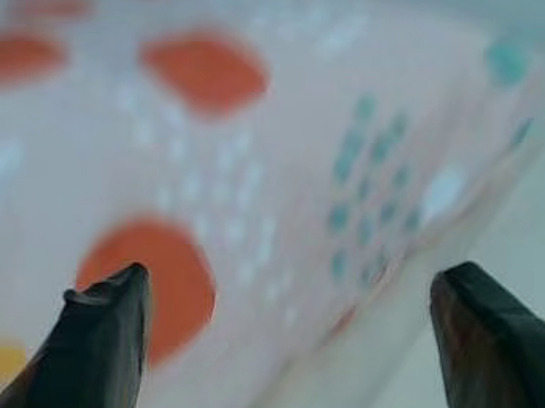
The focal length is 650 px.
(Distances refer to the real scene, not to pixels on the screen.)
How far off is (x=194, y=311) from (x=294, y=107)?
11.3cm

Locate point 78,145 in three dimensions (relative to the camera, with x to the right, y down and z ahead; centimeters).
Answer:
(-7.3, -2.2, 23.7)

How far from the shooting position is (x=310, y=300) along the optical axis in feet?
0.98

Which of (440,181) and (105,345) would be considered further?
(440,181)

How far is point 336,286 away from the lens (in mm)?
314

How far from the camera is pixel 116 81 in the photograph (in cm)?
27.0

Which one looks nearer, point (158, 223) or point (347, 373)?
point (158, 223)

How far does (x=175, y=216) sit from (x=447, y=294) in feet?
0.52

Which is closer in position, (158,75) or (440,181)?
(158,75)

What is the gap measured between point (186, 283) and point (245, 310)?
3.4 centimetres

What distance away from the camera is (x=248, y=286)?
26.8cm

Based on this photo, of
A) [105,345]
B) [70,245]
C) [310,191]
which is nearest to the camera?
[105,345]

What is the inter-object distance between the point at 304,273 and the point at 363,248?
4.9 cm

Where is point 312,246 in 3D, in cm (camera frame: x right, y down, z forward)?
(1.8, 2.0, 30.0)

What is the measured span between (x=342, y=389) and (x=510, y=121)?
0.25 m

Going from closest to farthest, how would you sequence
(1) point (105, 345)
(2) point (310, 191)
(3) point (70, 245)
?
(1) point (105, 345)
(3) point (70, 245)
(2) point (310, 191)

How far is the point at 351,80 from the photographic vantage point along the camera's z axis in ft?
1.11

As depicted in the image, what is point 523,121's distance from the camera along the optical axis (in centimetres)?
48.4

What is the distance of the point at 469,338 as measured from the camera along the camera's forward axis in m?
0.09

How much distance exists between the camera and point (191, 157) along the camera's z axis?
0.26 m

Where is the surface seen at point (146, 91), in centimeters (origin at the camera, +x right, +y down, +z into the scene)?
(-5.4, -4.8, 27.2)

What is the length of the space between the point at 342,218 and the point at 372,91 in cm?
7.4

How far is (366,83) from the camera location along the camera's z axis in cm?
34.5
